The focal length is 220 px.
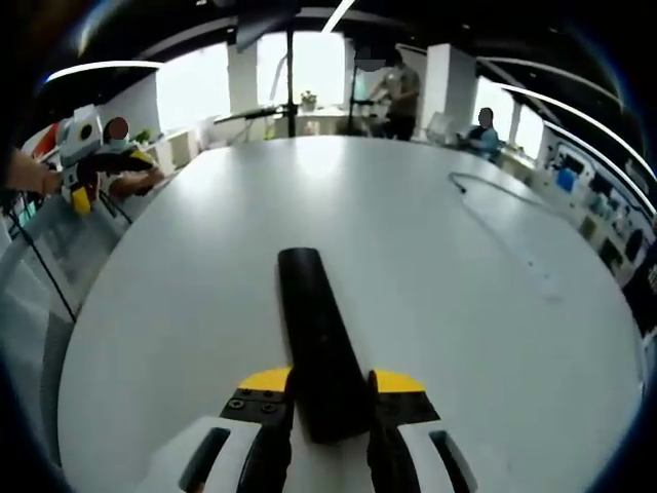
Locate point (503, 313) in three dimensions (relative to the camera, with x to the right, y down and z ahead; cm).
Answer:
(17.0, 4.7, 15.7)

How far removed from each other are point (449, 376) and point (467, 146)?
100.69 inches

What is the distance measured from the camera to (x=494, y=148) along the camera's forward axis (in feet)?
4.82

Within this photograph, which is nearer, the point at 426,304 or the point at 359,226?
the point at 426,304

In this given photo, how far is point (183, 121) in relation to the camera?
8.954ft

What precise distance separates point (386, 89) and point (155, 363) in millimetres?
2679

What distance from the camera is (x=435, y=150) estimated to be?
25.90 inches

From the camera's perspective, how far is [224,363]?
0.13m

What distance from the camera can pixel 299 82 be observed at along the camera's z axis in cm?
272.8

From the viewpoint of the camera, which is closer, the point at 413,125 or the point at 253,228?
the point at 253,228

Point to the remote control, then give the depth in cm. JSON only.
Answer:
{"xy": [316, 334], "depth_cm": 12.0}

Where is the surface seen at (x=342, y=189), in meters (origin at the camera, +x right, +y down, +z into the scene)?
(0.021, -0.117, 0.324)

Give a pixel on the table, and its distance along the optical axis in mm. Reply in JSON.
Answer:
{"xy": [462, 340], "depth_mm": 142}

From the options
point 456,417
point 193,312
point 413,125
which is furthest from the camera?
point 413,125

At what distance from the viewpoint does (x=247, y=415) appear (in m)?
0.06

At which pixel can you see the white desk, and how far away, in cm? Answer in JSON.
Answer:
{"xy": [493, 340], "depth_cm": 13.8}

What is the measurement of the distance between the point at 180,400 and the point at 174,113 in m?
4.72

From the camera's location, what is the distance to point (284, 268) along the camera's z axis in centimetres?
16.4

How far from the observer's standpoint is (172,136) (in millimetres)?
2321

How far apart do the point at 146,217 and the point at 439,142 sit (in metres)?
3.00
